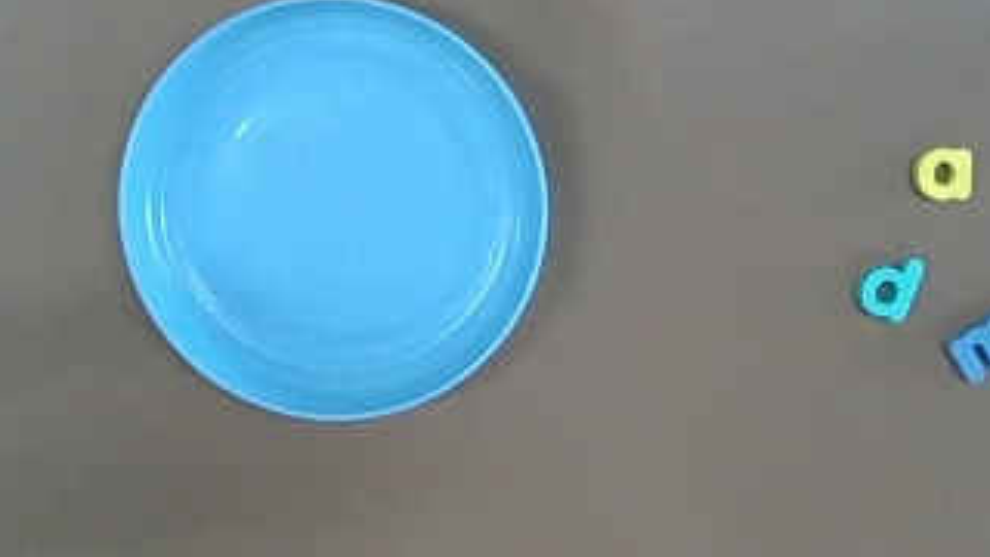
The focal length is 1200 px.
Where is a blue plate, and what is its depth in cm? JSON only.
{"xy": [329, 174], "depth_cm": 57.0}
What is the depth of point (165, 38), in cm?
57.1
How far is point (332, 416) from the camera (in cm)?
56.3
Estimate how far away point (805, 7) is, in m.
0.56
